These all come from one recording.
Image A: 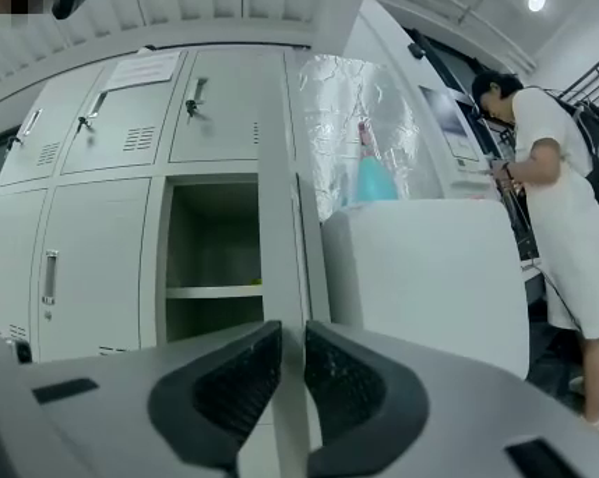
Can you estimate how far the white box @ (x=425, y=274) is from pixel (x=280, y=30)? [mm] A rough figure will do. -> 1682 mm.
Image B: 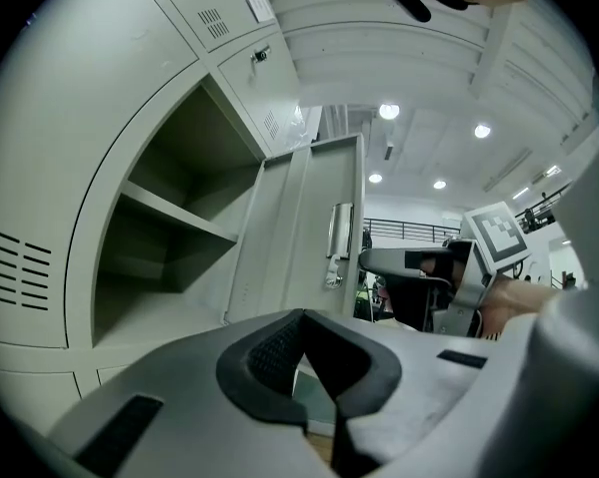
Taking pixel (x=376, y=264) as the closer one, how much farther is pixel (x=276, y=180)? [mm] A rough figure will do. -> 170 mm.
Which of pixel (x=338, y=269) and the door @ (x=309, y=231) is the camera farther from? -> The door @ (x=309, y=231).
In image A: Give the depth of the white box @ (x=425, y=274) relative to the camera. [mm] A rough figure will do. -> 345 mm.
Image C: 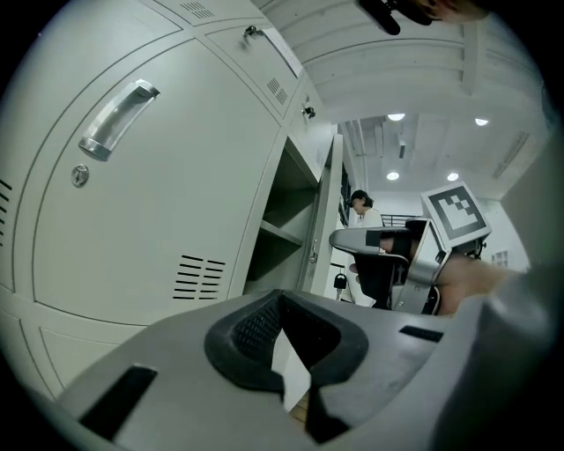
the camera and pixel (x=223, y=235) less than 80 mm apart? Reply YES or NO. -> NO.
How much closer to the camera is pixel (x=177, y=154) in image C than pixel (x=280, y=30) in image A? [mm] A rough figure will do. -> 909 mm.
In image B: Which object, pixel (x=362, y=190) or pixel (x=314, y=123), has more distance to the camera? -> Pixel (x=314, y=123).
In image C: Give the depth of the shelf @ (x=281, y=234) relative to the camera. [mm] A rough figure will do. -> 393 mm.
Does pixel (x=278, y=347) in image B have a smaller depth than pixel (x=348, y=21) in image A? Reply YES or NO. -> YES.
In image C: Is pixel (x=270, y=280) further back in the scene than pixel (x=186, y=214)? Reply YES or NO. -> YES.
